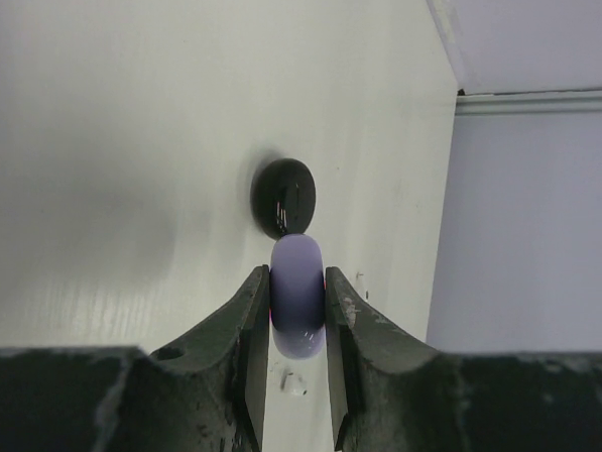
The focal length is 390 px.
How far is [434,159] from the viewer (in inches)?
23.63

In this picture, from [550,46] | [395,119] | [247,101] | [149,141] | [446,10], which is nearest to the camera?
[149,141]

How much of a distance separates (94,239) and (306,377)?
214 millimetres

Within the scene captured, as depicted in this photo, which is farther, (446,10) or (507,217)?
(507,217)

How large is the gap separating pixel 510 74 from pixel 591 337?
0.454 m

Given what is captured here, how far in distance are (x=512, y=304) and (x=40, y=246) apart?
743 millimetres

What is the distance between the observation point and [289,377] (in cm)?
27.5

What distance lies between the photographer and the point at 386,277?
458 mm

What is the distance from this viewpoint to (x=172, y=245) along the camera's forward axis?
176 mm

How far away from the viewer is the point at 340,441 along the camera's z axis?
0.104 metres

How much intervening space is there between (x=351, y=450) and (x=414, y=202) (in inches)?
18.74

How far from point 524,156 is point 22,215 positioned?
769mm

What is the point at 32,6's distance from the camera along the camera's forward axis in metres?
0.118

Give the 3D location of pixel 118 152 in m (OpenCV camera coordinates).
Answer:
(-0.069, -0.028, 0.148)

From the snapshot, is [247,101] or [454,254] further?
[454,254]

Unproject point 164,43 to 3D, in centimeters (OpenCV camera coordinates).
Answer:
(-5.6, -7.4, 16.0)

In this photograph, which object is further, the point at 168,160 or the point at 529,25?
the point at 529,25

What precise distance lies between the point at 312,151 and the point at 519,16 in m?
0.408

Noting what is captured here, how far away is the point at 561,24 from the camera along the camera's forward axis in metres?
0.493

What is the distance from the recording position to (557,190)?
0.672 meters

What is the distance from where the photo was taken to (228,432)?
61 mm

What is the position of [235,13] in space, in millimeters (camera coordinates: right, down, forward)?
(-32, -105, 193)

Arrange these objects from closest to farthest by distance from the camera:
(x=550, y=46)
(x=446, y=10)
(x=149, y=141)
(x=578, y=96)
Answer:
(x=149, y=141)
(x=446, y=10)
(x=550, y=46)
(x=578, y=96)
